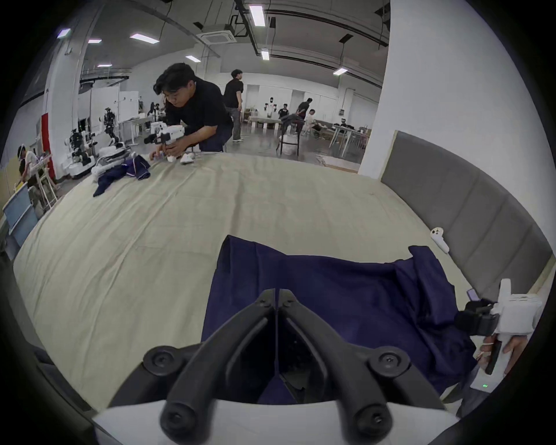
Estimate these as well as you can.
Input: In this picture, how far from the camera is the point at (206, 191)? Tell me briefly.
Output: Estimated at 50.9 cm.
Input: Identify whichever of the point at (404, 159) and the point at (176, 342) lies farther from the camera. Tell me briefly.
Output: Probably the point at (404, 159).
Input: depth from camera for the point at (345, 202)
Tell me briefly.
Output: The camera is 59.5 cm from the point at (345, 202).
Input: Tell me the distance from the viewpoint to the point at (265, 210). Tell me briefly.
Output: About 46.7 cm from the camera.
Input: The point at (314, 202) closer than 30 cm to the lens?
Output: No
